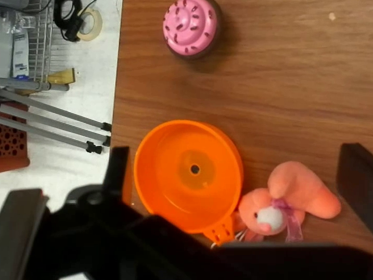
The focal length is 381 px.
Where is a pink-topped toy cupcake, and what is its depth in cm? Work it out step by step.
Position in the image: (191, 26)
Edge pixels: (162, 24), (219, 27)
Apparent size = √((219 − 162)² + (27 − 24)²) = 57 px
True size ≈ 4.2 cm
Depth = focal length × true size / apparent size = 381 × 4.2 / 57 = 28.1 cm
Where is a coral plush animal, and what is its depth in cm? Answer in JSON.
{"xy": [299, 191], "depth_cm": 25.7}
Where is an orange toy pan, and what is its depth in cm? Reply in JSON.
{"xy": [187, 175], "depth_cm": 31.5}
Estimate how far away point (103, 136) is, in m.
1.22
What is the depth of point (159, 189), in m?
0.32
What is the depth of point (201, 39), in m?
0.28
